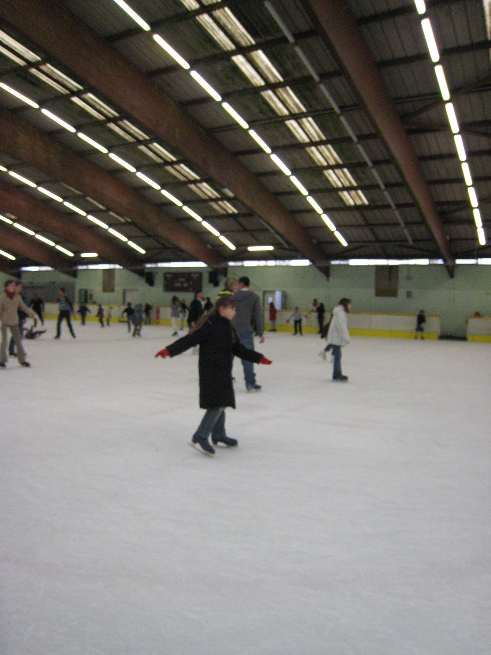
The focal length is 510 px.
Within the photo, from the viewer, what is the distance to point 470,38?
1238 centimetres

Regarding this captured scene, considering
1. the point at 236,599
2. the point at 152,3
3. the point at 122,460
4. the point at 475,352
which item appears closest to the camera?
the point at 236,599

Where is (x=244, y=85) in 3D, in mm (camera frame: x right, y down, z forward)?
(-24, -7164, 15250)

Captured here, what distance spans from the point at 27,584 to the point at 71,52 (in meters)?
13.4

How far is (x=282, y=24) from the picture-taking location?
38.0 feet

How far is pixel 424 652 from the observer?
2113mm

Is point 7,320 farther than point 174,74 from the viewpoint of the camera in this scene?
No

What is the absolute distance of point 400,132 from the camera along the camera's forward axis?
15.8 m

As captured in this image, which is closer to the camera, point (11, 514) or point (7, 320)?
point (11, 514)

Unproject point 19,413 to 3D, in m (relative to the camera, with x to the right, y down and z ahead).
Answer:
(-2.88, 1.10, 6.55)

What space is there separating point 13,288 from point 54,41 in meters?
6.28

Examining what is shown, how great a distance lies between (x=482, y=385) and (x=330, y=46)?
7.84m

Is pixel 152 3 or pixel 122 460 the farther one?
pixel 152 3

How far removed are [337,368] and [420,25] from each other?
8.40 m

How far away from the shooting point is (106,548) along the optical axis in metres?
2.98

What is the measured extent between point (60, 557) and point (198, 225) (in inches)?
1009

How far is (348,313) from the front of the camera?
26.8m

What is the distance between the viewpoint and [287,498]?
389cm

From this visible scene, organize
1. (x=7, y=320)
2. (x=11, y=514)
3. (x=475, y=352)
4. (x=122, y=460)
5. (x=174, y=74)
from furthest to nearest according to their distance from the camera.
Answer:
(x=475, y=352) → (x=174, y=74) → (x=7, y=320) → (x=122, y=460) → (x=11, y=514)

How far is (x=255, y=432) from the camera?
5.97 metres

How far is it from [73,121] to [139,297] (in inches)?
675

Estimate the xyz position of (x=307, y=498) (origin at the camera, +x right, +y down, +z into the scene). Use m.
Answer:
(0.47, 1.29, 3.90)

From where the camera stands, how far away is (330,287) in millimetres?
28281
